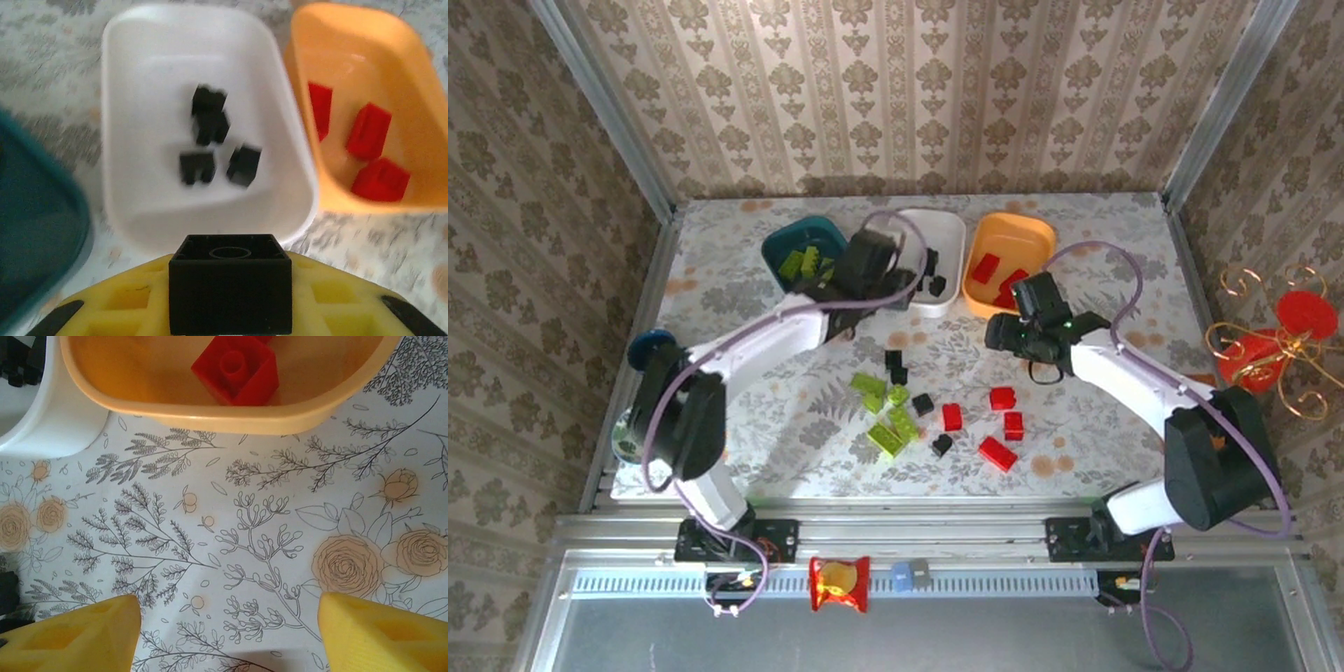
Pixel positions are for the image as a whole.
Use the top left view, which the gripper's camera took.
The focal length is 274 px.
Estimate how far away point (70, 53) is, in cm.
30.3
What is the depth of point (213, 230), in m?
0.254
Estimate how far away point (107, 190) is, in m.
0.189
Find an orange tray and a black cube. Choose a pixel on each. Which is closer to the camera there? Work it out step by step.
Orange tray: pixel (392, 70), depth ≈ 34.8 cm
Black cube: pixel (231, 283), depth ≈ 6.3 cm
Depths: 6.3 < 34.8
Closer: black cube
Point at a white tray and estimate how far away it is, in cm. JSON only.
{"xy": [154, 84], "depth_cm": 30.2}
